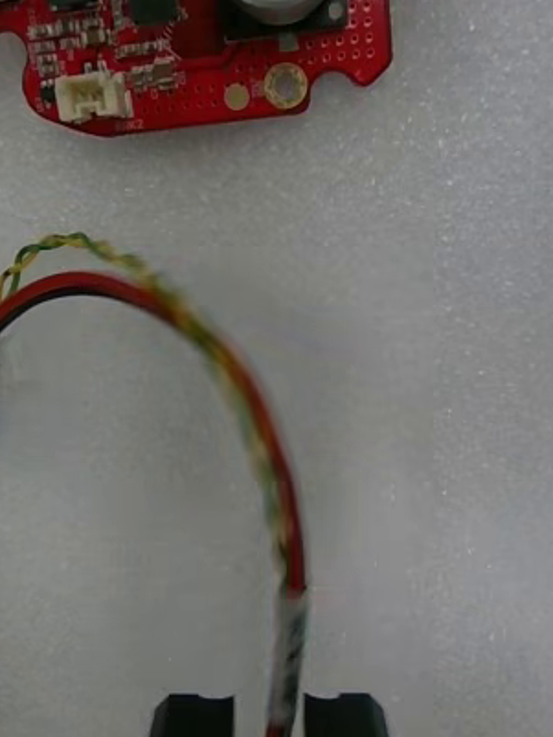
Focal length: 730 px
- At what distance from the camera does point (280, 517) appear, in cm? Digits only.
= 12.5
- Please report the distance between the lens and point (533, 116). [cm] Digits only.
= 10.1
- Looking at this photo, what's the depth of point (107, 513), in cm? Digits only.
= 13.1
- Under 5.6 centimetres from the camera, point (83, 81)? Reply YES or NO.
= NO.
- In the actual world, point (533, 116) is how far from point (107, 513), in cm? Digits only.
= 9.5
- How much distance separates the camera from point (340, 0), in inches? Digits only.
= 3.8
